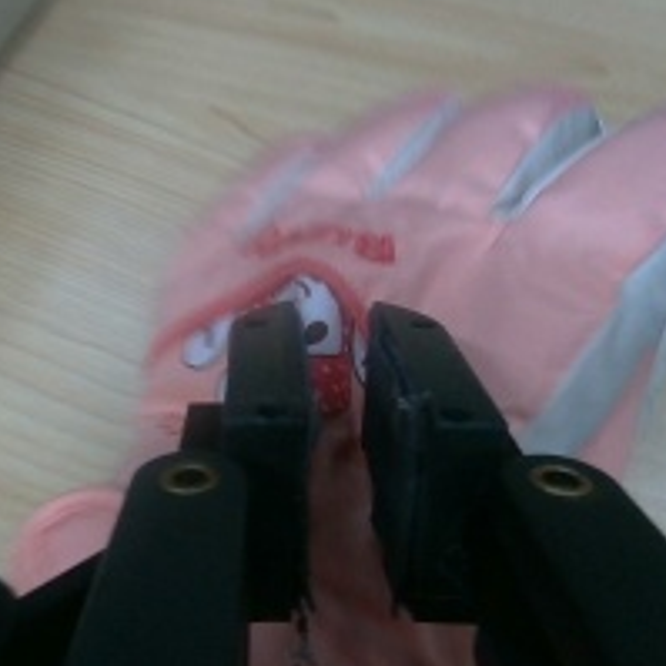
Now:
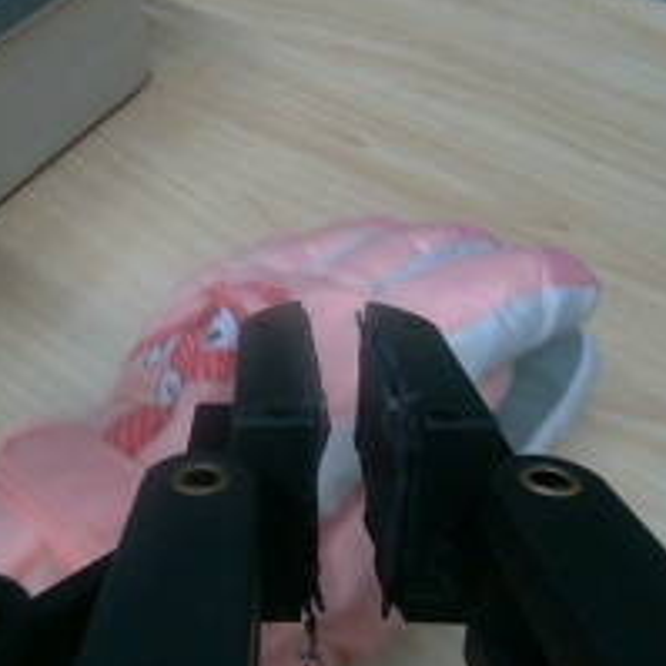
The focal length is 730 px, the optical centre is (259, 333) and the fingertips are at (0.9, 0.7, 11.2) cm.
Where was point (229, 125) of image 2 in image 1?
[167, 25]
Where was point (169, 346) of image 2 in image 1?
[219, 334]
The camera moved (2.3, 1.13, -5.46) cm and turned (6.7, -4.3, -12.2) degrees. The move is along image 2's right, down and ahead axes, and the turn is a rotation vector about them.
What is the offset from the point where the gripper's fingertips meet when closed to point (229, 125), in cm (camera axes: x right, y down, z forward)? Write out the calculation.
In image 1: (167, 25)
Lens distortion: small
Corrected for the turn = (167, 25) rotated by (-6.7, 4.3, 12.2) degrees = (280, 115)
Shift in x = 280 - 229 = 51 px
Pixels from centre = 280 - 259 = 21 px
Depth = (focal length * move right - pixels from centre * move ahead) / shift = (730 * 2.3 - 21 * (-5.46)) / 51 = (1679 - (-114.66)) / 51 = 1793.66 / 51 = 35.2 cm
Right of the camera = (x - centre x) * depth / focal length = (229 - 259) * 35.2 / 730 = -1.4 cm
Down from the camera = (y - centre y) * depth / focal length = (125 - 333) * 35.2 / 730 = -10.0 cm
Offset = (right, down, depth) - fingertips = (-1.4, -10.0, 35.2) - (0.9, 0.7, 11.2) = (-2.3, -10.7, 24.0) cm
Between the fingers? no
